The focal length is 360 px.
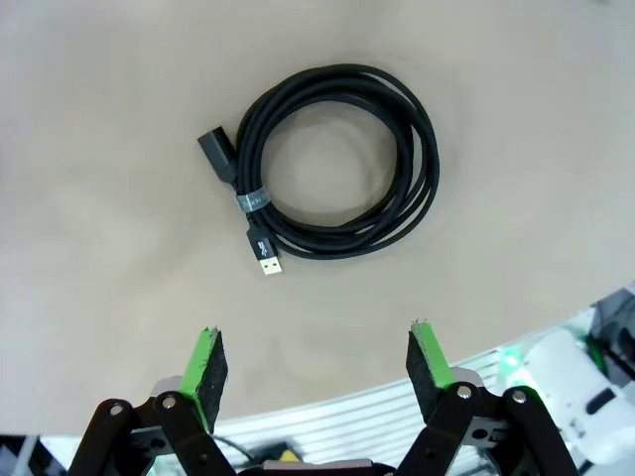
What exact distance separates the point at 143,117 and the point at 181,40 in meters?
0.053

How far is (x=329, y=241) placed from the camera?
0.744 feet

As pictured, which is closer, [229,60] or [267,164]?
[229,60]

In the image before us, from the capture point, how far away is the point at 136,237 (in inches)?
8.74

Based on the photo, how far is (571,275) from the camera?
308 mm

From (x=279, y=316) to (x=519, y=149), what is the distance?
0.228 m

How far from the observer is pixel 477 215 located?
26.0 centimetres

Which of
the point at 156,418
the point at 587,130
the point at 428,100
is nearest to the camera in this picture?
the point at 156,418

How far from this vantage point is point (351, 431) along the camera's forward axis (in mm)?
544

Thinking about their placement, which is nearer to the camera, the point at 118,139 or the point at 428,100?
the point at 118,139

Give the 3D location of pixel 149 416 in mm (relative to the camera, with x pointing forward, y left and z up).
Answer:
(94, 51, -53)

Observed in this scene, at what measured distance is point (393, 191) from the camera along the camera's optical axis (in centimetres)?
23.1

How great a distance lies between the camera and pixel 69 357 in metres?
0.247

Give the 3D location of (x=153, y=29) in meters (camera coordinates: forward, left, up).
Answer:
(0.176, 0.099, 0.131)

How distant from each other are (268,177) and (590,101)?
295mm

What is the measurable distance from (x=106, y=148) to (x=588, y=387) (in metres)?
0.666

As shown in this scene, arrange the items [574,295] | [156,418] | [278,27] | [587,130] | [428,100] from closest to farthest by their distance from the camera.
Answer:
[156,418]
[278,27]
[428,100]
[587,130]
[574,295]

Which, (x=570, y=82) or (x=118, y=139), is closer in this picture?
(x=118, y=139)

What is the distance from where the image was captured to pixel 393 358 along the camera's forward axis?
29.9cm

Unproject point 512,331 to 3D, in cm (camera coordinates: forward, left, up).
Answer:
(31.8, -19.8, -8.7)

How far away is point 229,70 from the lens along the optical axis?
19.5 centimetres

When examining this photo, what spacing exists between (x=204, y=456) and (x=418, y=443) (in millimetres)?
54

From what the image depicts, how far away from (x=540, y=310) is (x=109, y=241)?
1.280ft
